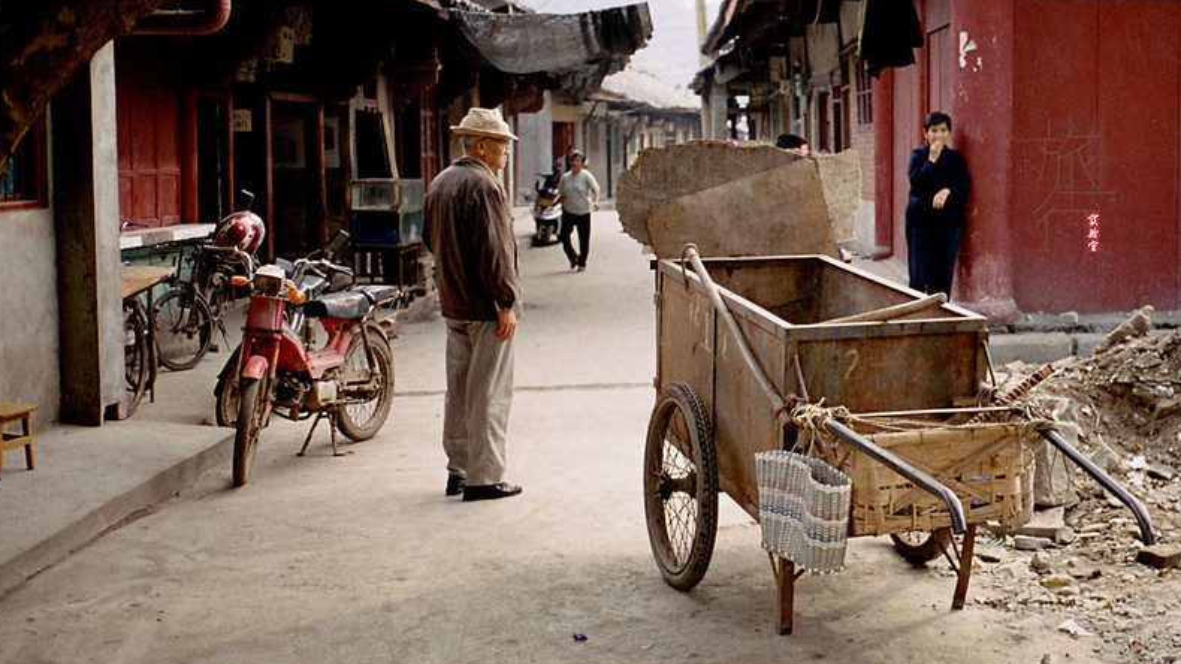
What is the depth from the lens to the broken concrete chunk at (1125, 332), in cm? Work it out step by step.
Edge pixels: (1098, 353), (1153, 307)
Real span across the view ≈ 43.1 cm
Span in pixels = √((1153 − 1098)² + (353 − 307)²) = 72 px
Focal length ≈ 1310 px
Depth = focal length × real span / span in pixels = 1310 × 43.1 / 72 = 784.2 cm
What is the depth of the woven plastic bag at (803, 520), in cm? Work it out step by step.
Edge pixels: (803, 454), (803, 569)
Real span across the view ≈ 33.5 cm
Span in pixels = 569 − 454 = 115 px
Depth = focal length × real span / span in pixels = 1310 × 33.5 / 115 = 381.6 cm
